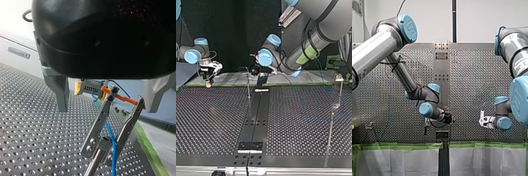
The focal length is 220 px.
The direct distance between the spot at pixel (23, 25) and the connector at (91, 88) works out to 88.1 cm.
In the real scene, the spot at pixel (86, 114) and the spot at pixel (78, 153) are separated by 23.2 cm, point to point.
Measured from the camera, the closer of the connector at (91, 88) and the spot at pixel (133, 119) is the spot at pixel (133, 119).
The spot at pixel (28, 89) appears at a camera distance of 63.1 cm.
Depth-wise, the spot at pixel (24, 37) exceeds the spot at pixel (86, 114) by 57.1 cm.
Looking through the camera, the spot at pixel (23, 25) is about 118.7 cm away.
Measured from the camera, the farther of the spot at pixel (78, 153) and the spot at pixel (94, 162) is the spot at pixel (78, 153).
